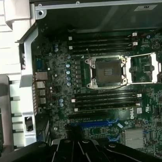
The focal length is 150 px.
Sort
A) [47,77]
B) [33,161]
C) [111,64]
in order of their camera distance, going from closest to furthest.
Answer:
[33,161] → [47,77] → [111,64]

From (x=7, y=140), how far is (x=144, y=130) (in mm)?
324

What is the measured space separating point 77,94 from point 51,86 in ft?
0.197

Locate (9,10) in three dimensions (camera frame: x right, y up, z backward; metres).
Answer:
(-0.094, 0.093, -0.194)

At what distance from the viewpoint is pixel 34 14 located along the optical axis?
199 mm

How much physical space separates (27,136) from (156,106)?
0.306m

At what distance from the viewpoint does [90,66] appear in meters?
0.355

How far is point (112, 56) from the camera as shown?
0.364 meters

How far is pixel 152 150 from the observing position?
37.7 centimetres

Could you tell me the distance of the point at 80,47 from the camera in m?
0.352

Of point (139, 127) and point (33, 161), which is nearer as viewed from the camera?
point (33, 161)

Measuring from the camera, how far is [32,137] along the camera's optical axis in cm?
19.7

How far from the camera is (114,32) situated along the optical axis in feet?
1.194

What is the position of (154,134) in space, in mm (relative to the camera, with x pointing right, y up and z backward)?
(172, -126, -377)

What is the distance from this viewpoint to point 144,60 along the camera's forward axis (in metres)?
0.374

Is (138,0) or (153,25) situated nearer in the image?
(138,0)

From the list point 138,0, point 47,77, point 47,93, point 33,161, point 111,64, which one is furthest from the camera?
point 111,64

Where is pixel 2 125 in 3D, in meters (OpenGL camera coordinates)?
(-0.188, -0.106, -0.347)

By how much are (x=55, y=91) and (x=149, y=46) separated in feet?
0.790

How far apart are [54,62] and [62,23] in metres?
0.091

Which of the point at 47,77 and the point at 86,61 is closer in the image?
the point at 47,77

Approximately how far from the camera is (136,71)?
0.372 m

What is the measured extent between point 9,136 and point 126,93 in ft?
0.971
